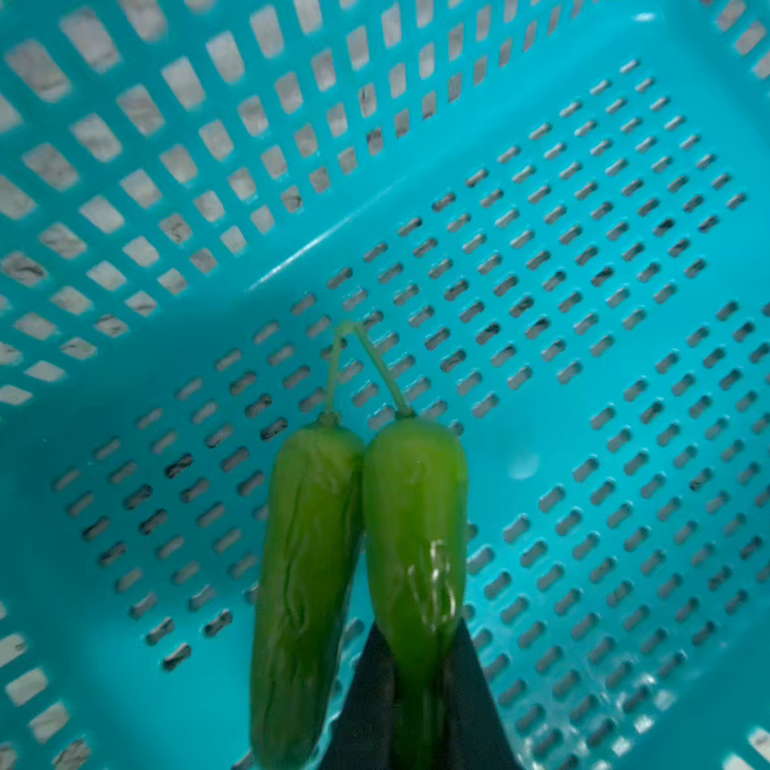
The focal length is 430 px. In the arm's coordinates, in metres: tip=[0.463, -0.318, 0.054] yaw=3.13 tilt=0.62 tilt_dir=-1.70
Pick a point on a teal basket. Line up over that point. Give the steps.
Teal basket: pixel (652, 226)
Where the gripper would land: (404, 633)
Offset right in the picture ~ 0.093 m
Offset up in the picture ~ 0.113 m
Picture right, in the arm's axes = (cos(yaw), sin(yaw)) = (cos(3.13), sin(3.13)) = (-1.000, 0.012)
Picture up, in the arm's axes = (-sin(yaw), cos(yaw)) = (-0.012, -1.000)
Move = offset right * picture right + offset up * picture up = 0.093 * (-1.000, 0.012) + 0.113 * (-0.012, -1.000) = (-0.094, -0.112) m
Goal = tip + move = (0.463, -0.318) + (-0.094, -0.112) = (0.369, -0.430) m
Length of the move = sqrt((-0.094)**2 + (-0.112)**2) = 0.146 m
Lined up already (within 0.02 m)? 0.146 >= 0.02, so no
